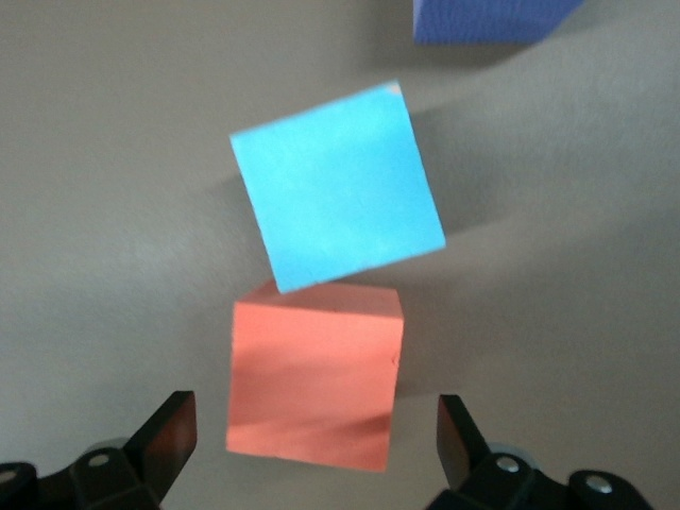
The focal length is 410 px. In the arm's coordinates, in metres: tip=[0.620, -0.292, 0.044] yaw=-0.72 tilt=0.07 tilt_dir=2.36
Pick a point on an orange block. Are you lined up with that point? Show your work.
Orange block: at (315, 350)
Where the gripper would land: (317, 415)
Gap right in the image ≈ 0.002 m
Gap up in the image ≈ 0.031 m
Image right, in the arm's axes = (cos(yaw), sin(yaw)) = (cos(-0.72), sin(-0.72)) = (0.752, -0.659)
Image up, in the arm's axes = (-sin(yaw), cos(yaw)) = (0.659, 0.752)
Move = gap right × image right + gap up × image up = 0.002 × (0.752, -0.659) + 0.031 × (0.659, 0.752) = (0.022, 0.022) m
Target = tip + move = (0.620, -0.292) + (0.022, 0.022) = (0.642, -0.270) m
Distance to move = √(0.022² + 0.022²) = 0.031 m
Lined up (within 0.02 m)? 0.031 ≥ 0.02, so no
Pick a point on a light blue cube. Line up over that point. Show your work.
Light blue cube: at (334, 172)
Where the gripper would land: (317, 415)
Gap right in the image ≈ 0.011 m
Gap up in the image ≈ 0.094 m
Image right, in the arm's axes = (cos(yaw), sin(yaw)) = (cos(-0.72), sin(-0.72)) = (0.752, -0.659)
Image up, in the arm's axes = (-sin(yaw), cos(yaw)) = (0.659, 0.752)
Move = gap right × image right + gap up × image up = 0.011 × (0.752, -0.659) + 0.094 × (0.659, 0.752) = (0.070, 0.063) m
Target = tip + move = (0.620, -0.292) + (0.070, 0.063) = (0.690, -0.229) m
Distance to move = √(0.070² + 0.063²) = 0.094 m
Lined up before moving (within 0.02 m)? 0.094 ≥ 0.02, so no
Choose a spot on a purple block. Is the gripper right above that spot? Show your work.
Purple block: at (442, 21)
Where the gripper would land: (317, 415)
Gap right in the image ≈ 0.054 m
Gap up in the image ≈ 0.157 m
Image right, in the arm's axes = (cos(yaw), sin(yaw)) = (cos(-0.72), sin(-0.72)) = (0.752, -0.659)
Image up, in the arm's axes = (-sin(yaw), cos(yaw)) = (0.659, 0.752)
Move = gap right × image right + gap up × image up = 0.054 × (0.752, -0.659) + 0.157 × (0.659, 0.752) = (0.144, 0.082) m
Target = tip + move = (0.620, -0.292) + (0.144, 0.082) = (0.764, -0.210) m
Distance to move = √(0.144² + 0.082²) = 0.166 m
Lined up (within 0.02 m)? 0.166 ≥ 0.02, so no
